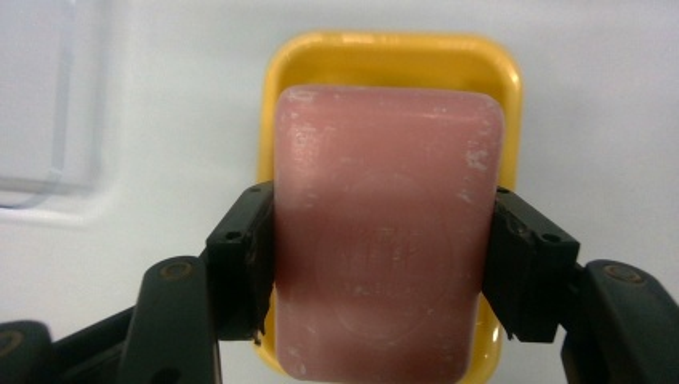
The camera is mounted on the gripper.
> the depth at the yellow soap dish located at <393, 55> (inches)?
5.0
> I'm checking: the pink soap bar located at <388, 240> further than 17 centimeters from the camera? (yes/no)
no
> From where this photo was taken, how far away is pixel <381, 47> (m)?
0.125
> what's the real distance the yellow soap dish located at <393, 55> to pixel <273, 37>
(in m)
0.068
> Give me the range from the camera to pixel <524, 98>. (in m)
0.153
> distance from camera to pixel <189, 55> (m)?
0.171
